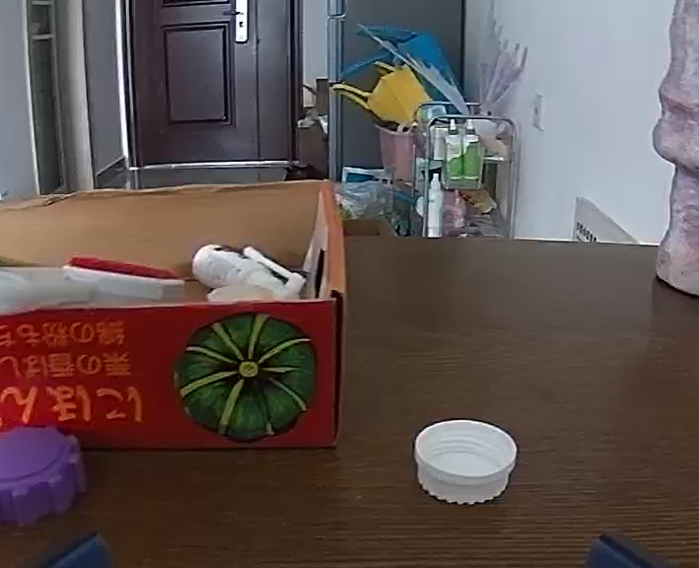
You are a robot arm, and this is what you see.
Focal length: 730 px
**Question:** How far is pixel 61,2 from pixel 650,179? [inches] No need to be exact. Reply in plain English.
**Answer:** The estimated distance from pixel 650,179 to pixel 61,2 is 140 in.

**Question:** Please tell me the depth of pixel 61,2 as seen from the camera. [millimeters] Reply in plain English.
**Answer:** Looking through the camera, pixel 61,2 is about 3664 mm away.

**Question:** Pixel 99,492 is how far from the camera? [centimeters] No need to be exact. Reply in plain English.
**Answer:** The camera sees pixel 99,492 at a depth of 28 cm.

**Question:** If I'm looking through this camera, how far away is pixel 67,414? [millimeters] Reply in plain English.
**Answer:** From the lens, pixel 67,414 is about 297 mm away.

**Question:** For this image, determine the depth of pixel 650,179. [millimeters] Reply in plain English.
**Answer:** Pixel 650,179 is at a depth of 1138 mm.

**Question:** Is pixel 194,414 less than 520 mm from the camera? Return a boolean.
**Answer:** True

